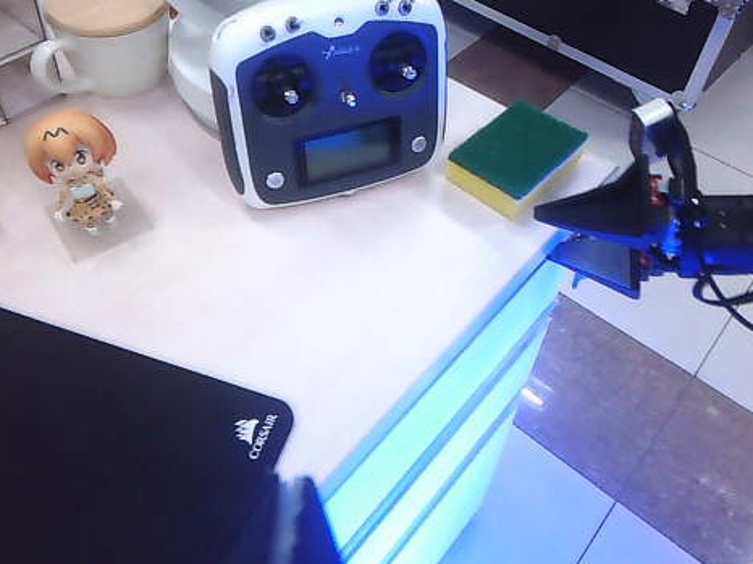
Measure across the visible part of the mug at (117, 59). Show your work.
Physical span ≈ 11.2 cm
Edge pixels: (33, 75), (167, 50)
Span in the image = √((167 - 33)² + (75 - 50)²) = 136 px
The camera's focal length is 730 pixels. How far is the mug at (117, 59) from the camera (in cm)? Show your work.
Distance from the camera = focal length · physical span / span in the image = 730 · 11.2 / 136 = 60.1 cm
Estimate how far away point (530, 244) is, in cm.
55.9
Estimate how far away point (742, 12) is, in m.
1.56
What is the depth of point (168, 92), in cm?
67.6
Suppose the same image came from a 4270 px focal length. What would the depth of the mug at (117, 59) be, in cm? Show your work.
Distance from the camera = focal length · physical span / span in the image = 4270 · 11.2 / 136 = 351.6 cm
